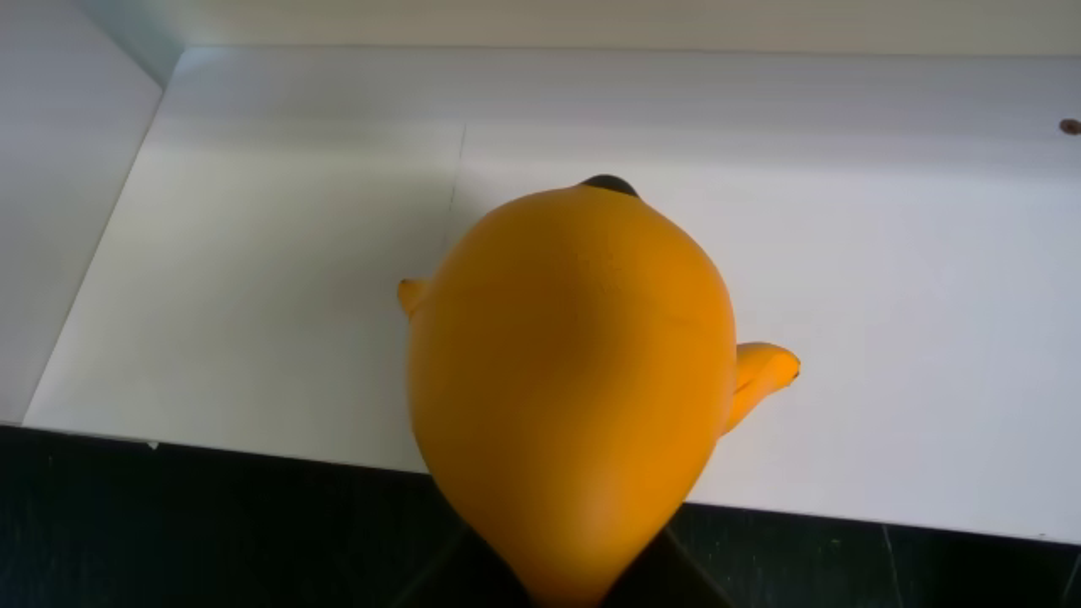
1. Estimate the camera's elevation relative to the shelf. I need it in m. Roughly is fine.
0.20 m.
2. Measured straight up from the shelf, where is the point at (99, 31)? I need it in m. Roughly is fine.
0.04 m.
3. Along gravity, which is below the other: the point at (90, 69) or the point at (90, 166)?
The point at (90, 166).
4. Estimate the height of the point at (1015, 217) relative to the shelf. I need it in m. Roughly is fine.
0.00 m.
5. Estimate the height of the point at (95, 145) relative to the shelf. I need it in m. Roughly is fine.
0.02 m.
